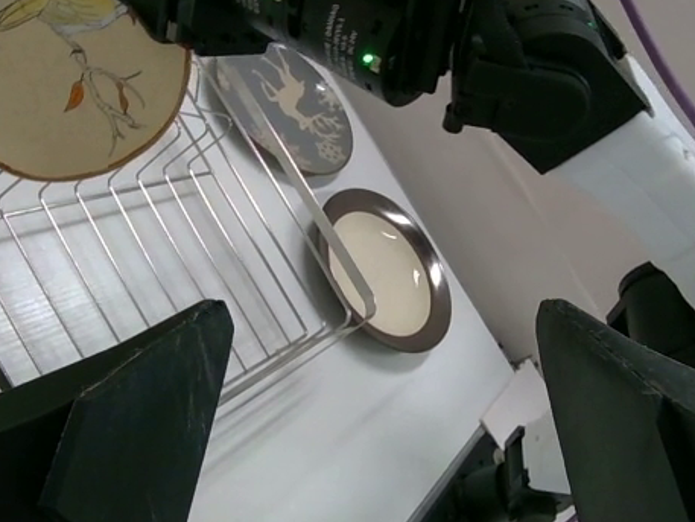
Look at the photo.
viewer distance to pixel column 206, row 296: 22.8 inches.
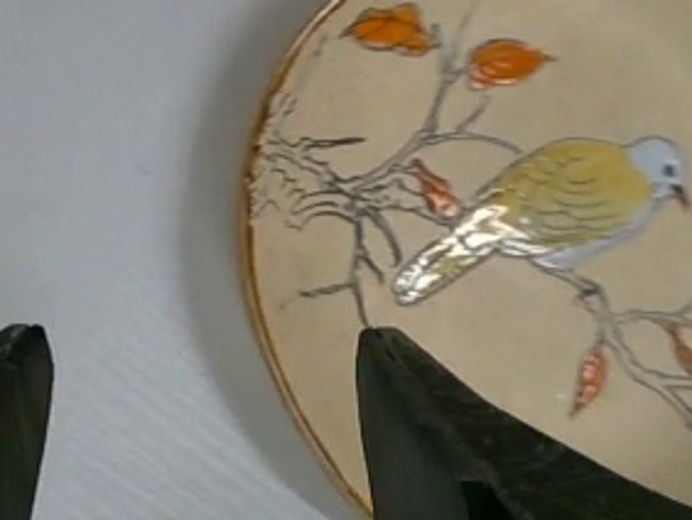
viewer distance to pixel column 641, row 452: 12.4 inches.
